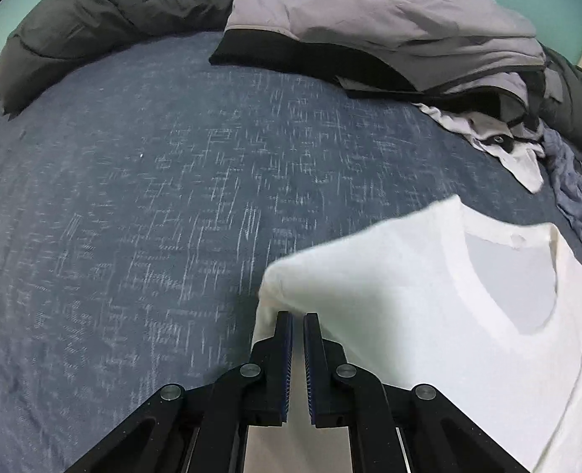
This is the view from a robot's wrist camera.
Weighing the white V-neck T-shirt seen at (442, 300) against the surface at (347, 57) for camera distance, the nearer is the white V-neck T-shirt seen at (442, 300).
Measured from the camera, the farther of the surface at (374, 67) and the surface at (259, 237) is the surface at (374, 67).
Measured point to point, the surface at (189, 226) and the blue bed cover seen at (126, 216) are 2 inches apart.
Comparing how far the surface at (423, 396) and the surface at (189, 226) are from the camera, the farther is the surface at (189, 226).
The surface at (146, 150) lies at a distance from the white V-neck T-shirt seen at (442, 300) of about 9 inches.
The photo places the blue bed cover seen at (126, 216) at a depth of 6 inches.
